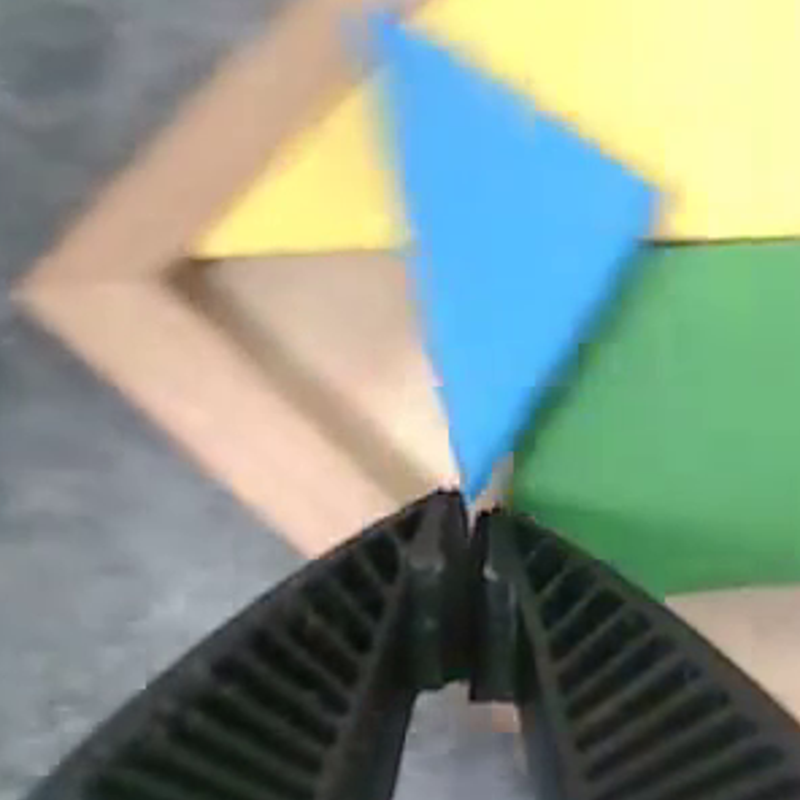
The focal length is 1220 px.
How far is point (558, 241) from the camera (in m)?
0.124
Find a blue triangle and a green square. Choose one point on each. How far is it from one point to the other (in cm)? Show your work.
Blue triangle: at (509, 220), depth ~ 12.4 cm
Green square: at (714, 409), depth ~ 12.8 cm
Offset across the image ~ 2.9 cm
Depth offset = 12.8 - 12.4 = 0.4 cm
Total distance = sqrt(offset across the image**2 + depth offset**2) = sqrt(2.9**2 + 0.4**2) = 2.9 cm
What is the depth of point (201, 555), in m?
0.134
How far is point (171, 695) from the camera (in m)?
0.094
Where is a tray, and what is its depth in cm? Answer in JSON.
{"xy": [104, 295], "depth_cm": 12.3}
